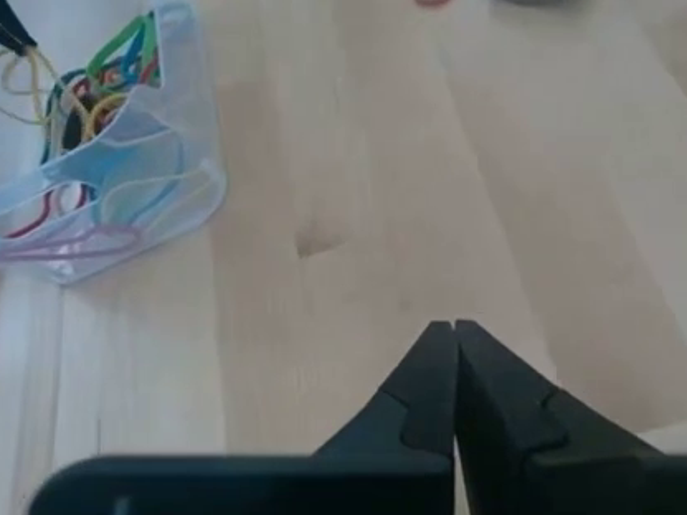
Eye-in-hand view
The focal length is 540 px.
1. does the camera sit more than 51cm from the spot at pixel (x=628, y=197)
No
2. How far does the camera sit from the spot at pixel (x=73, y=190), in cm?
34.0cm
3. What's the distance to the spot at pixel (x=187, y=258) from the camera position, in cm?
28.8cm
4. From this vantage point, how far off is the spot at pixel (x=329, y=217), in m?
0.263m
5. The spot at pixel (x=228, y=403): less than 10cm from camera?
No
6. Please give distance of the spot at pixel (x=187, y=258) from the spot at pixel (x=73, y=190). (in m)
0.105m
